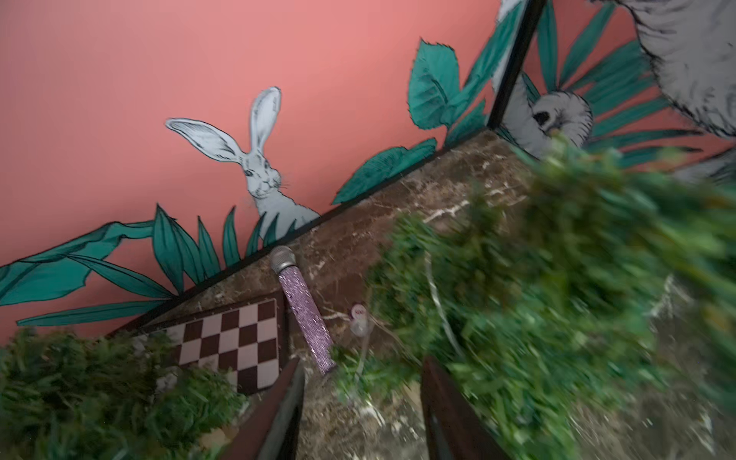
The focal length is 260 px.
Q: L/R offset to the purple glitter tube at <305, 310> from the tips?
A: About 0.097 m to the left, I think.
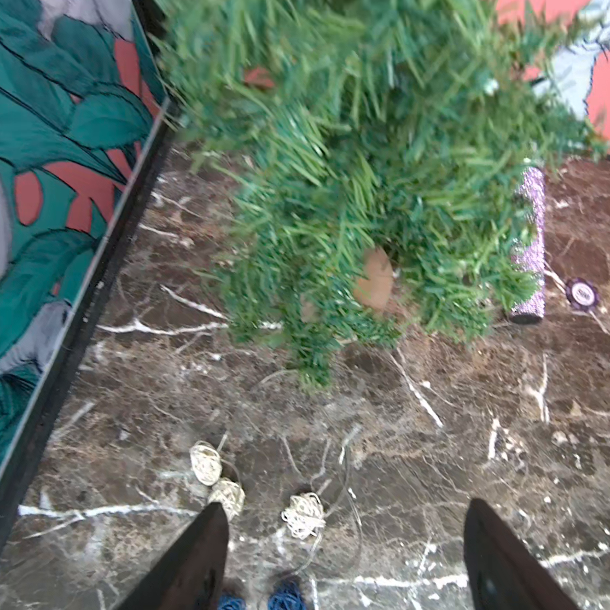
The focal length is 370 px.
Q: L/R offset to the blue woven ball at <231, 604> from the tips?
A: About 0.092 m to the left, I think.
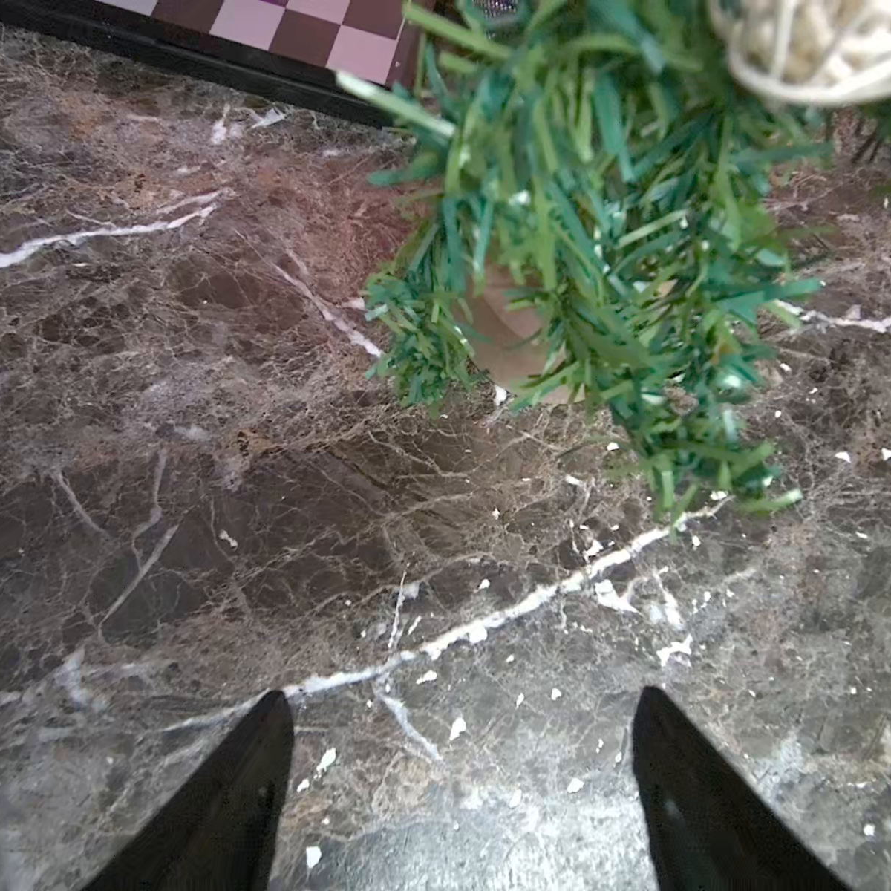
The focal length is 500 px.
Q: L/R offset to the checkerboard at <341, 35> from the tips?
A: About 0.066 m to the left, I think.
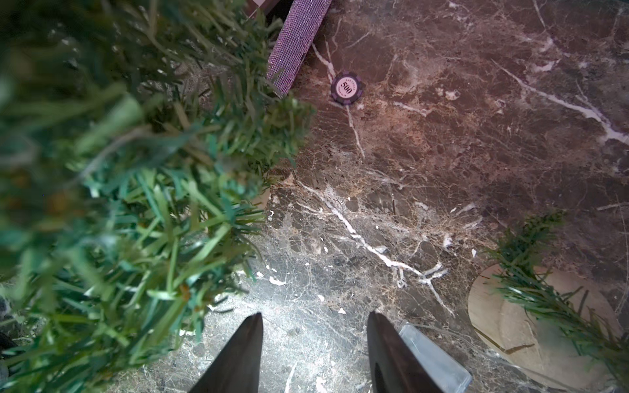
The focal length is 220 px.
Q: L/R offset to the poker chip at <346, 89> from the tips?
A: About 0.042 m to the right, I think.
